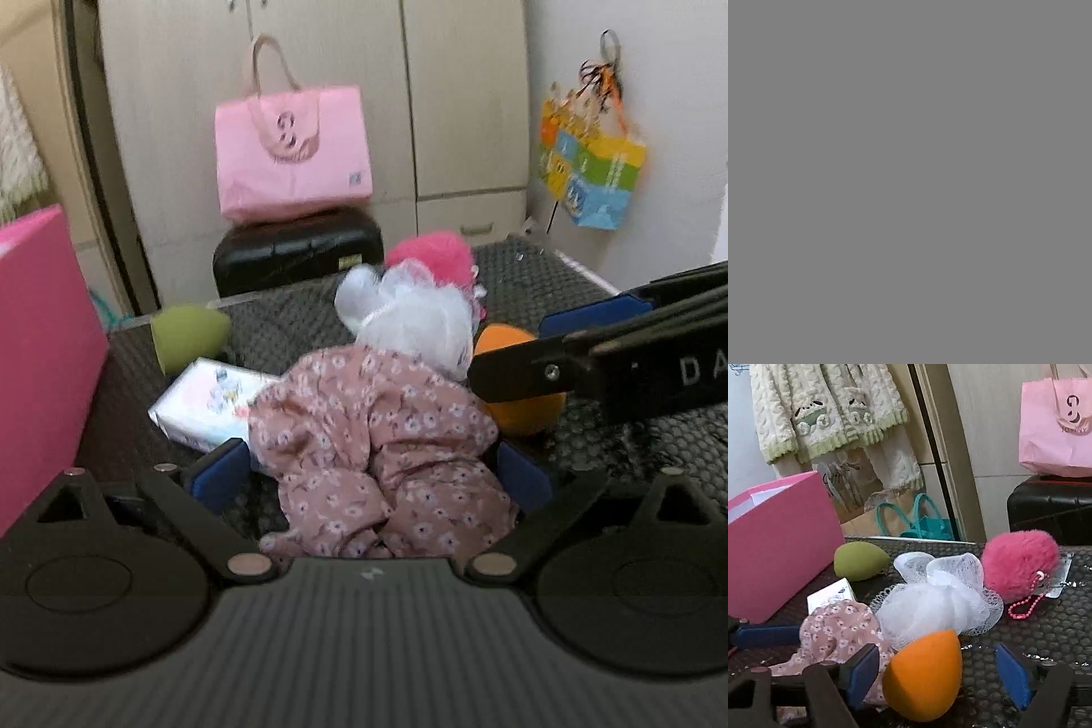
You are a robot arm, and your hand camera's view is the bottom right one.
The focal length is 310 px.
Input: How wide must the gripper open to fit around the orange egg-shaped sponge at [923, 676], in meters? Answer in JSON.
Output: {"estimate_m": 0.042}
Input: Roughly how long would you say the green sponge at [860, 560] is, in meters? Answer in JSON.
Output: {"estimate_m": 0.057}
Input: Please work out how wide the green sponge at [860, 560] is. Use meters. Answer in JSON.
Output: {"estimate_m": 0.039}
